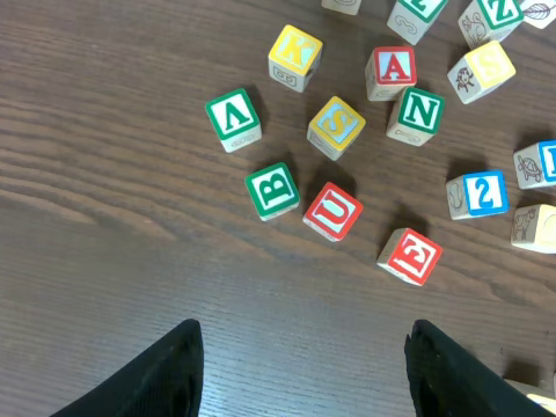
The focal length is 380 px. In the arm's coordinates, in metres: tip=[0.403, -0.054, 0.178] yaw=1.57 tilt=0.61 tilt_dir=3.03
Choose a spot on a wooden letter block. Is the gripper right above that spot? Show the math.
Wooden letter block: at (294, 56)
Where the gripper would land: (280, 290)
Gap right in the image ≈ 0.006 m
Gap up in the image ≈ 0.167 m
Image right, in the arm's axes = (cos(yaw), sin(yaw)) = (cos(1.57), sin(1.57)) = (0.001, 1.000)
Image up, in the arm's axes = (-sin(yaw), cos(yaw)) = (-1.000, 0.001)
Move = gap right × image right + gap up × image up = 0.006 × (0.001, 1.000) + 0.167 × (-1.000, 0.001) = (-0.167, 0.006) m
Target = tip + move = (0.403, -0.054) + (-0.167, 0.006) = (0.236, -0.048) m
Distance to move = √((-0.167)² + 0.006²) = 0.167 m
Lined up (within 0.02 m)? 0.167 ≥ 0.02, so no
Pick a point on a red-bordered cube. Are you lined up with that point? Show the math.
Red-bordered cube: at (336, 209)
Where the gripper would land: (280, 290)
Gap right in the image ≈ 0.036 m
Gap up in the image ≈ 0.057 m
Image right, in the arm's axes = (cos(yaw), sin(yaw)) = (cos(1.57), sin(1.57)) = (0.001, 1.000)
Image up, in the arm's axes = (-sin(yaw), cos(yaw)) = (-1.000, 0.001)
Move = gap right × image right + gap up × image up = 0.036 × (0.001, 1.000) + 0.057 × (-1.000, 0.001) = (-0.057, 0.036) m
Target = tip + move = (0.403, -0.054) + (-0.057, 0.036) = (0.346, -0.018) m
Distance to move = √((-0.057)² + 0.036²) = 0.067 m
Lined up (within 0.02 m)? 0.067 ≥ 0.02, so no
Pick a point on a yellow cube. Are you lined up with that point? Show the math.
Yellow cube: at (336, 125)
Where the gripper would land: (280, 290)
Gap right in the image ≈ 0.036 m
Gap up in the image ≈ 0.116 m
Image right, in the arm's axes = (cos(yaw), sin(yaw)) = (cos(1.57), sin(1.57)) = (0.001, 1.000)
Image up, in the arm's axes = (-sin(yaw), cos(yaw)) = (-1.000, 0.001)
Move = gap right × image right + gap up × image up = 0.036 × (0.001, 1.000) + 0.116 × (-1.000, 0.001) = (-0.116, 0.036) m
Target = tip + move = (0.403, -0.054) + (-0.116, 0.036) = (0.287, -0.018) m
Distance to move = √((-0.116)² + 0.036²) = 0.121 m
Lined up (within 0.02 m)? 0.121 ≥ 0.02, so no
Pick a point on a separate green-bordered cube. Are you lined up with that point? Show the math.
Separate green-bordered cube: at (233, 116)
Where the gripper would land: (280, 290)
Gap right in the image ≈ -0.036 m
Gap up in the image ≈ 0.121 m
Image right, in the arm's axes = (cos(yaw), sin(yaw)) = (cos(1.57), sin(1.57)) = (0.001, 1.000)
Image up, in the arm's axes = (-sin(yaw), cos(yaw)) = (-1.000, 0.001)
Move = gap right × image right + gap up × image up = -0.036 × (0.001, 1.000) + 0.121 × (-1.000, 0.001) = (-0.121, -0.036) m
Target = tip + move = (0.403, -0.054) + (-0.121, -0.036) = (0.282, -0.090) m
Distance to move = √((-0.121)² + (-0.036)²) = 0.126 m
Lined up (within 0.02 m)? 0.126 ≥ 0.02, so no
